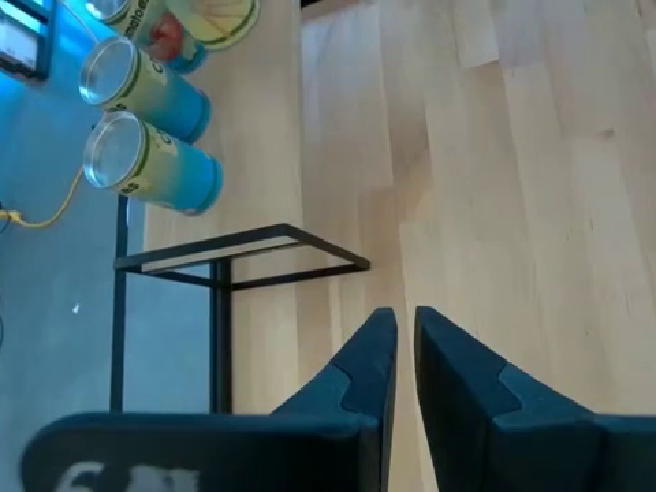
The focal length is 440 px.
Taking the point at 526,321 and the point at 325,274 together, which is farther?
the point at 325,274

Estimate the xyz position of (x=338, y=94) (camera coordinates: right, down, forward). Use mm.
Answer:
(15, -200, 589)

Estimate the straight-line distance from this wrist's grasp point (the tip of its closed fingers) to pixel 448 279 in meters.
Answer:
0.382

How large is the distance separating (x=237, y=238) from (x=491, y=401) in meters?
0.343

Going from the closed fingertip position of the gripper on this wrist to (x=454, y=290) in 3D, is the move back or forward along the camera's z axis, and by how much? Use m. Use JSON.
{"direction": "forward", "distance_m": 0.358}

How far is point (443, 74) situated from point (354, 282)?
10.68 inches

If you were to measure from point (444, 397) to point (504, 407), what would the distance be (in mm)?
18

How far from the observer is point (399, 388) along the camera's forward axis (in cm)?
47.3

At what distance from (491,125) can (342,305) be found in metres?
0.268

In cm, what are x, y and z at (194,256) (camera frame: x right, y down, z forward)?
(-12.1, 1.0, 41.5)

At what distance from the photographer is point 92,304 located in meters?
1.994

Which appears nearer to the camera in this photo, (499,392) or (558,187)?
(499,392)

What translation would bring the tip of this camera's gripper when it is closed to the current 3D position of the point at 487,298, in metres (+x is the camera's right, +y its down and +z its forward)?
(0.148, 0.035, 0.341)

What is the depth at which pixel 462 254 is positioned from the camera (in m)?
0.471

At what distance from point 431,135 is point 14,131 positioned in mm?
2837

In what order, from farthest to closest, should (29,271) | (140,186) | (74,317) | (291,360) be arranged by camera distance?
(29,271), (74,317), (291,360), (140,186)

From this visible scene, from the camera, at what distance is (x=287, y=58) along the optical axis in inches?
17.58

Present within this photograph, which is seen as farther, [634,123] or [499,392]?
[634,123]

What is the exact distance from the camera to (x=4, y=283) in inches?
91.45

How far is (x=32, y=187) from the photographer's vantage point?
239.1 centimetres

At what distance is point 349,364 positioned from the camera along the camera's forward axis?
0.242 feet

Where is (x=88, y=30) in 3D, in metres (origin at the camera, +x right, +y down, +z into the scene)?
(-1.292, -1.165, 2.486)

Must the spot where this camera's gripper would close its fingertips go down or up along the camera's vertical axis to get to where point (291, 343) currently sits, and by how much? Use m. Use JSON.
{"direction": "down", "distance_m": 0.100}

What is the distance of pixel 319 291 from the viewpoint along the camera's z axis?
1.781 feet

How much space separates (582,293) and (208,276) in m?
0.442

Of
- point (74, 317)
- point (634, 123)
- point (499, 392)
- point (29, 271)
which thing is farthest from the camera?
point (29, 271)

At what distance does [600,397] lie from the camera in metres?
0.385
